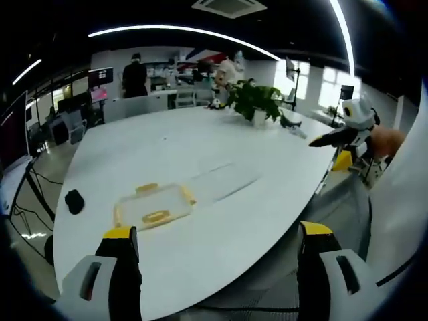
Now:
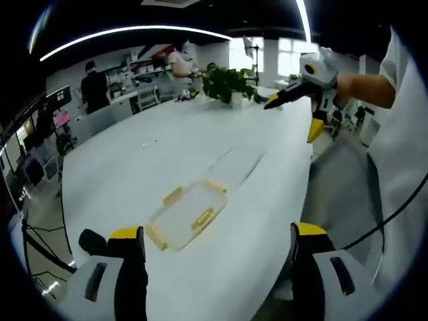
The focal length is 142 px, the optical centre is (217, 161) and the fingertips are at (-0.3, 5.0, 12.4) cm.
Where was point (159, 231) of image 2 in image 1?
[120, 213]
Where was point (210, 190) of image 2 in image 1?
[180, 197]
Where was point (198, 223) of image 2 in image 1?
[148, 219]
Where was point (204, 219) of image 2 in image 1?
[156, 218]
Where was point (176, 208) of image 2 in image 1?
[145, 200]
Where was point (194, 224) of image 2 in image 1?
[144, 217]
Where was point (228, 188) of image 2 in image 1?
[198, 201]
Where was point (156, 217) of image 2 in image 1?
[125, 201]
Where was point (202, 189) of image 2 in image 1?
[176, 193]
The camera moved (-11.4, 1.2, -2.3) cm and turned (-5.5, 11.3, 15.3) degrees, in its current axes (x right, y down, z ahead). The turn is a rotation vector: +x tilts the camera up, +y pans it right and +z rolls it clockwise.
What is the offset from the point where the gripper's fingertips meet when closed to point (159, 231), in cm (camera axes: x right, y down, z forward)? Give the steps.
Match in image 1: (120, 213)
Lens distortion: too large to triangulate
Estimated depth ≈ 25.8 cm
Right of the camera ≈ -12.3 cm
Down from the camera ≈ 15.1 cm
From the fingertips = (right, down, depth) - fingertips = (-12.3, 15.1, 25.8) - (-0.3, 5.0, 12.4) = (-12.0, 10.1, 13.4) cm
Between the fingers? no
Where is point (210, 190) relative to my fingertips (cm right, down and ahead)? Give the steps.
Match in image 1: (180, 197)
Lens distortion: small
With the camera's turn undone = (180, 197) rotated by (5.5, -11.3, -15.3) degrees = (160, 197)
Parallax in x = 160 - 210 = -50 px
Pixels from centre = 160 - 217 = -57 px
Depth = (focal length × move right - pixels from centre × move ahead) / parallax = (142 × (-11.4) - (-57) × (-2.3)) / (-50) = (-1618.8 - 131.1) / (-50) = -1749.9 / (-50) = 35.0 cm
Right of the camera ≈ -1.8 cm
Down from the camera ≈ 7.5 cm
From the fingertips = (right, down, depth) - fingertips = (-1.8, 7.5, 35.0) - (-0.3, 5.0, 12.4) = (-1.5, 2.5, 22.6) cm
Between the fingers? no
